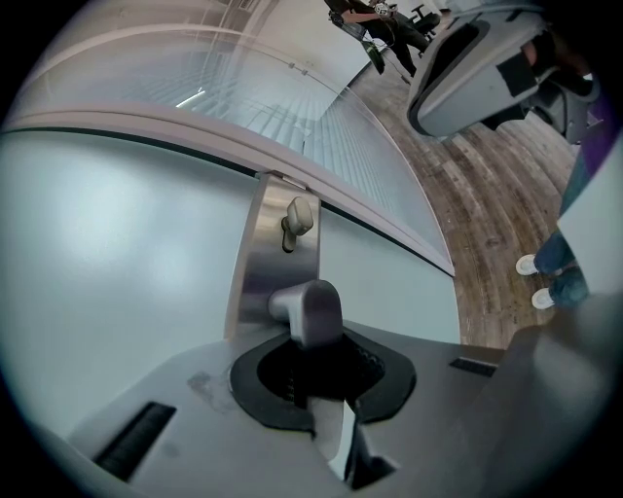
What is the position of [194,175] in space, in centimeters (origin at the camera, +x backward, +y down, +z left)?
(-11.5, -7.6, 11.8)

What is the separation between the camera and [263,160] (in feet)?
0.440

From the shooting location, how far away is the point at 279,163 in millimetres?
148

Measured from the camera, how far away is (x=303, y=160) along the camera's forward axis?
0.167 metres

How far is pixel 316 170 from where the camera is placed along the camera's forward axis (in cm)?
17.4

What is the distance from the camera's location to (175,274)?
9.0cm

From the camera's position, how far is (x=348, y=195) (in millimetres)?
198

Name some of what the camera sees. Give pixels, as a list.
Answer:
- lever handle [309, 309]
- small thumb-turn [297, 219]

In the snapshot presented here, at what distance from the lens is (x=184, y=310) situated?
3.43 inches

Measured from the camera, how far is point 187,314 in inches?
3.45
